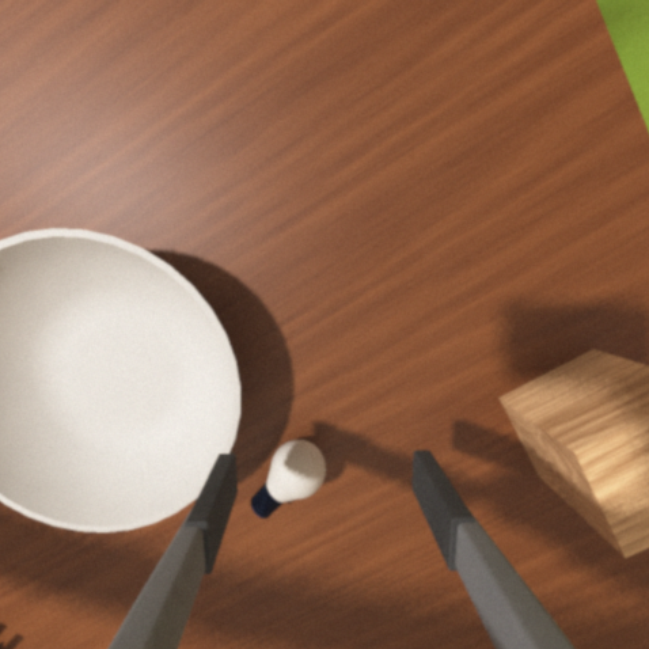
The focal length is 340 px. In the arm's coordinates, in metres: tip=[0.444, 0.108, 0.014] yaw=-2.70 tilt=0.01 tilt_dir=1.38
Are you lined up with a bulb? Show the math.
Bulb: pixel (289, 477)
Where the gripper would land: (321, 410)
Error right in the image ≈ -0.016 m
Error up in the image ≈ -0.022 m
Image right, in the arm's axes = (cos(yaw), sin(yaw)) = (cos(-2.70), sin(-2.70)) = (-0.904, -0.427)
Image up, in the arm's axes = (-sin(yaw), cos(yaw)) = (0.427, -0.904)
Move = error right · image right + error up · image up = -0.016 · (-0.904, -0.427) + (-0.022) · (0.427, -0.904) = (0.005, 0.027) m
Target = tip + move = (0.444, 0.108) + (0.005, 0.027) = (0.449, 0.135) m
Length of the move = √(0.005² + 0.027²) = 0.027 m
Lined up (within 0.02 m)? 0.027 ≥ 0.02, so no
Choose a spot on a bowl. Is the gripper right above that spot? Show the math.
Bowl: pixel (80, 379)
Where the gripper would land: (321, 410)
Error right in the image ≈ -0.127 m
Error up in the image ≈ 0.020 m
Image right, in the arm's axes = (cos(yaw), sin(yaw)) = (cos(-2.70), sin(-2.70)) = (-0.904, -0.427)
Image up, in the arm's axes = (-sin(yaw), cos(yaw)) = (0.427, -0.904)
Move = error right · image right + error up · image up = -0.127 · (-0.904, -0.427) + 0.020 · (0.427, -0.904) = (0.123, 0.036) m
Target = tip + move = (0.444, 0.108) + (0.123, 0.036) = (0.567, 0.144) m
Length of the move = √(0.123² + 0.036²) = 0.128 m
Lined up (within 0.02 m)? 0.128 ≥ 0.02, so no
